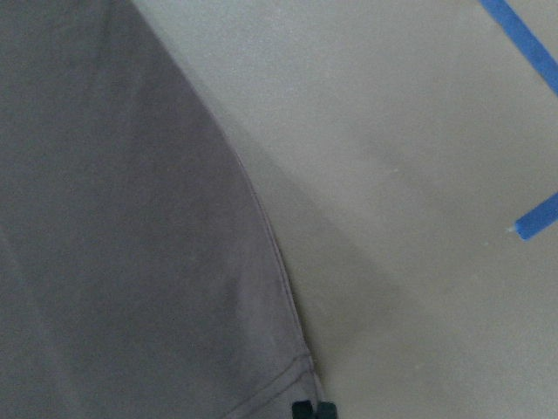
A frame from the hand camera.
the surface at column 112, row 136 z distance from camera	22 centimetres
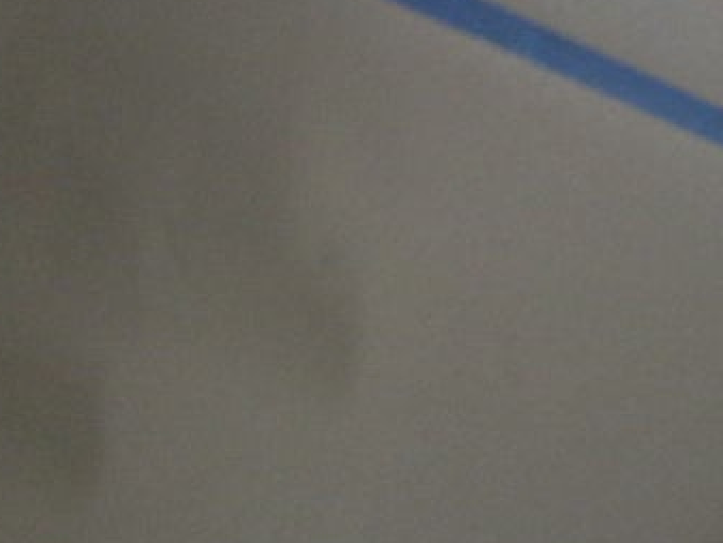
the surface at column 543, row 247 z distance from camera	26 centimetres
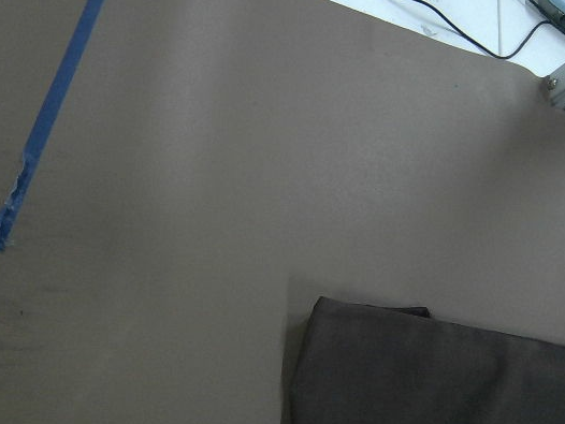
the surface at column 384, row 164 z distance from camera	36 centimetres
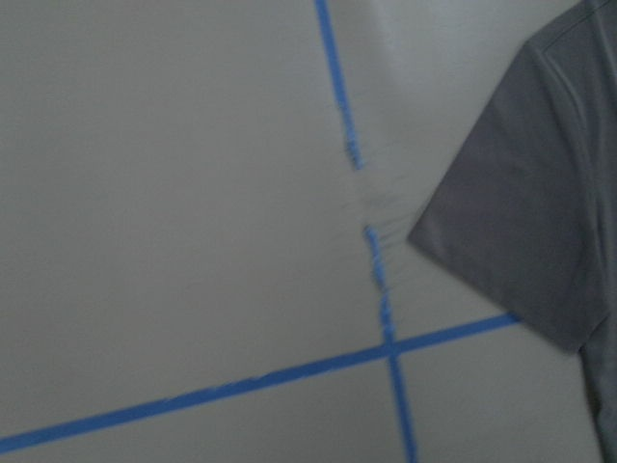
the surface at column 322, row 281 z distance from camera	36 centimetres
